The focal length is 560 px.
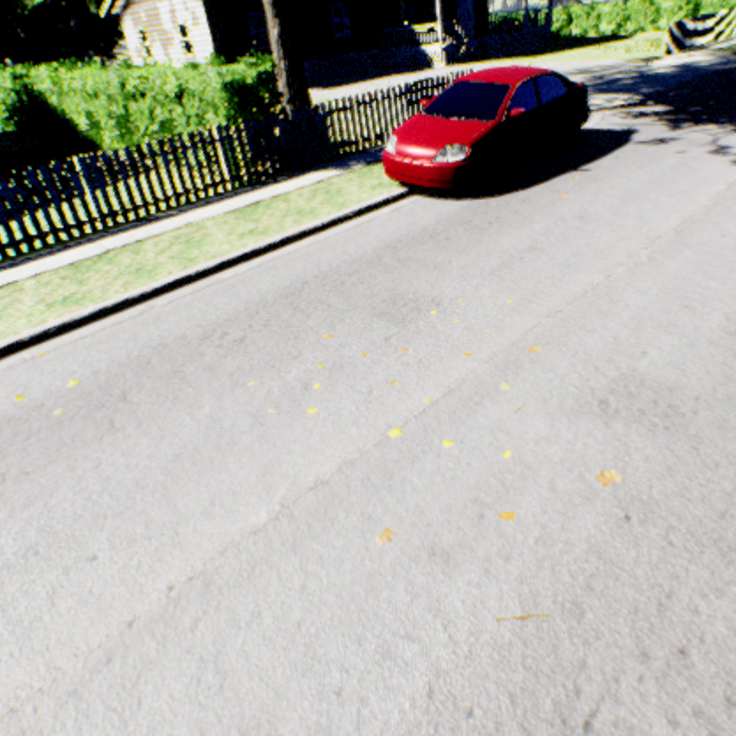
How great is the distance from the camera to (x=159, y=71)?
12.3 m

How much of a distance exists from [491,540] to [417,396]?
5.12 ft

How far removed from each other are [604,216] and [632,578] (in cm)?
580

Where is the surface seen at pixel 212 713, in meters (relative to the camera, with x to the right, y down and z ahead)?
(-0.72, 1.62, 2.99)

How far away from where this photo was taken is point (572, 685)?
2755mm

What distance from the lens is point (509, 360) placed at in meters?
4.98

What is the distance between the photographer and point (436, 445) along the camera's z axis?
4244mm

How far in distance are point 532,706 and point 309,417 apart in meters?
2.66

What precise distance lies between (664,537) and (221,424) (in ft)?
11.1

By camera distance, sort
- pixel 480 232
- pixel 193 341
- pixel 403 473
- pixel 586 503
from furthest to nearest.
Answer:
pixel 480 232
pixel 193 341
pixel 403 473
pixel 586 503

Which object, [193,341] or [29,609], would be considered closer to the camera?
[29,609]

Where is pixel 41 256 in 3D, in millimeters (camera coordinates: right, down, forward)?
(-5028, -1787, 9137)

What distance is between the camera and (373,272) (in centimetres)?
705

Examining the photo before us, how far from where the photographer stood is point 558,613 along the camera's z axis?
3043 millimetres

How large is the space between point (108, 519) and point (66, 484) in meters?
0.64

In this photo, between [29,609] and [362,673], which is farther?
[29,609]

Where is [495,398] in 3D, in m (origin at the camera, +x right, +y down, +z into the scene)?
(1.05, 0.23, 4.59)

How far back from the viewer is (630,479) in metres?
3.66

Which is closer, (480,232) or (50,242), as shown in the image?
(480,232)

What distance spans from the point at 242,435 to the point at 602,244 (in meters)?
4.89

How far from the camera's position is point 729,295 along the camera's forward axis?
5299 mm

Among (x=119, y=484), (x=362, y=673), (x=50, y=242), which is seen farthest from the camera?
(x=50, y=242)

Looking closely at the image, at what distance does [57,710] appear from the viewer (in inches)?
124
